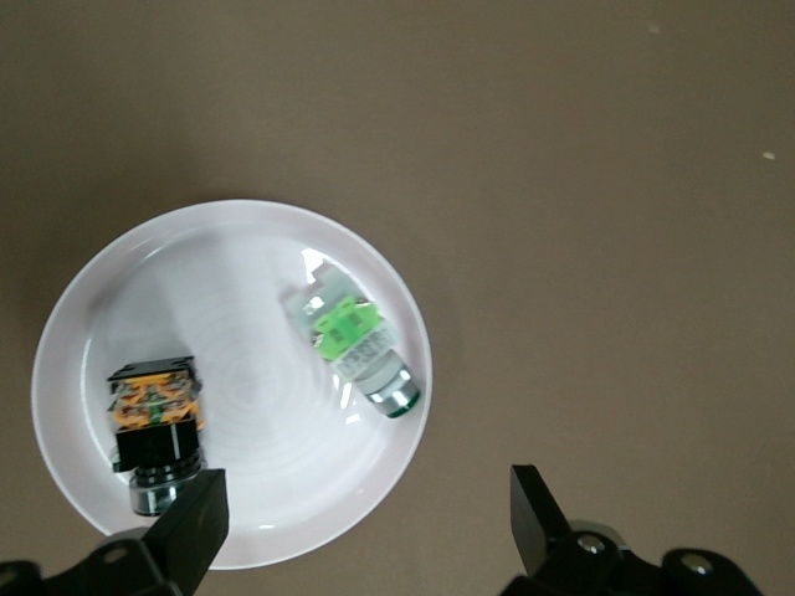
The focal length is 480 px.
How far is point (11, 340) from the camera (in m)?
0.217
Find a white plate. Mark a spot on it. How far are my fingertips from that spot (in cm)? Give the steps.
Where the fingertips would meet: pixel (368, 474), depth ≈ 16.4 cm
White plate: pixel (194, 282), depth ≈ 23.4 cm
Ahead = object depth − fingertip depth = 23.4 − 16.4 = 7.0 cm
Right of the fingertips ≈ -9.0 cm
Down from the fingertips ≈ -6.8 cm
Distance = √(ahead² + right² + down²) = √(7.0² + (-9.0)² + (-6.8)²) = 13.3 cm
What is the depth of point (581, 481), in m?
0.320
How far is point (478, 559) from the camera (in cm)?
30.4
